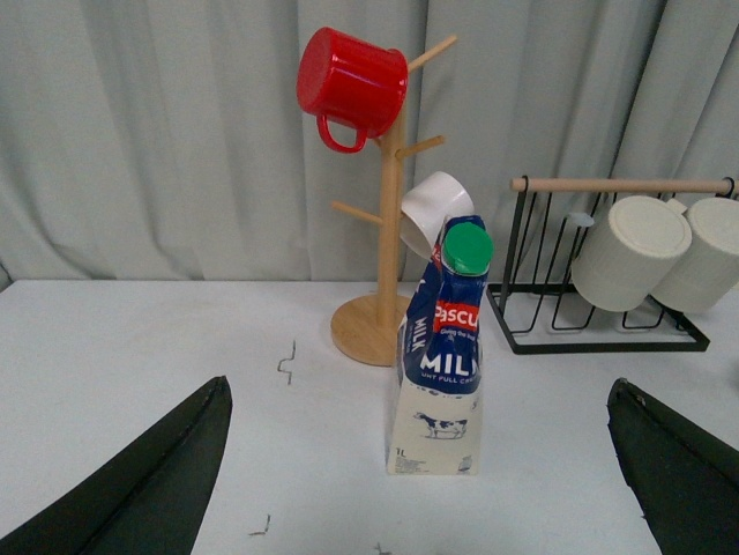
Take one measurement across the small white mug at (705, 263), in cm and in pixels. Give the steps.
True size ~ 11.9 cm
Endpoints: (685, 311), (733, 200)
Apparent size = sqrt((733 - 685)**2 + (311 - 200)**2) = 121 px
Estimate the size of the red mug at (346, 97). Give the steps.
True size ~ 8.5 cm
Endpoints: (330, 147), (364, 42)
Apparent size = sqrt((364 - 330)**2 + (147 - 42)**2) = 110 px
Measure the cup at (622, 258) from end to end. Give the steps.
True size ~ 12.8 cm
Endpoints: (586, 300), (674, 200)
Apparent size = sqrt((674 - 586)**2 + (300 - 200)**2) = 133 px
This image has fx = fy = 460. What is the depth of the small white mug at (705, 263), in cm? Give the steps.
Depth = focal length * true size / apparent size = 460 * 11.9 / 121 = 45.2 cm
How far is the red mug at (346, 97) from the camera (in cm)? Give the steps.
Depth = focal length * true size / apparent size = 460 * 8.5 / 110 = 35.5 cm
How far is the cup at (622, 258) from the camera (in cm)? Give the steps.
Depth = focal length * true size / apparent size = 460 * 12.8 / 133 = 44.3 cm
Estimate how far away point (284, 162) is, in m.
0.53
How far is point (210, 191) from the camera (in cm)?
53.9
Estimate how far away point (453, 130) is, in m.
0.51
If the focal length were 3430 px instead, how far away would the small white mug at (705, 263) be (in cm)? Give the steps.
Depth = focal length * true size / apparent size = 3430 * 11.9 / 121 = 337.3 cm
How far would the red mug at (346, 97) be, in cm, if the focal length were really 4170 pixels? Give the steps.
Depth = focal length * true size / apparent size = 4170 * 8.5 / 110 = 322.2 cm
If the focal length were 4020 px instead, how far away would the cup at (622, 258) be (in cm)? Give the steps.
Depth = focal length * true size / apparent size = 4020 * 12.8 / 133 = 386.9 cm
